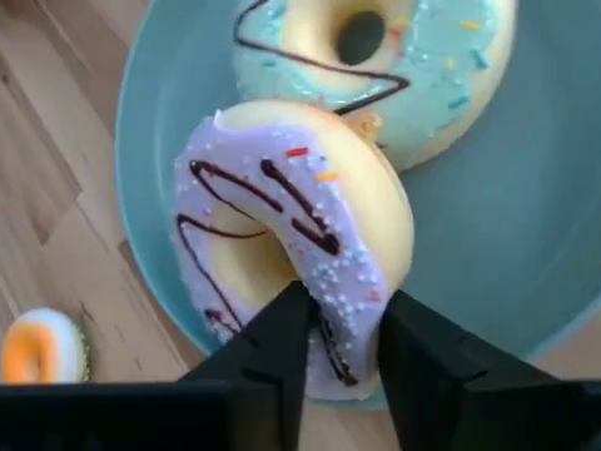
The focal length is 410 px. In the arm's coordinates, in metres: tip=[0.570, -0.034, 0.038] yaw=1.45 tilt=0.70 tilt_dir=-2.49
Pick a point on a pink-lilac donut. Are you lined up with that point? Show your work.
Pink-lilac donut: at (298, 238)
Going straight down, the gripper lands at: (343, 296)
Error right in the image ≈ -0.002 m
Error up in the image ≈ 0.014 m
Image right, in the arm's axes = (cos(yaw), sin(yaw)) = (cos(1.45), sin(1.45)) = (0.121, 0.993)
Image up, in the arm's axes = (-sin(yaw), cos(yaw)) = (-0.993, 0.121)
Move = error right × image right + error up × image up = -0.002 × (0.121, 0.993) + 0.014 × (-0.993, 0.121) = (-0.014, 0.000) m
Target = tip + move = (0.570, -0.034) + (-0.014, 0.000) = (0.556, -0.034) m
Length of the move = √((-0.014)² + 0.000²) = 0.014 m
Lined up (within 0.02 m)? 0.014 < 0.02, so yes
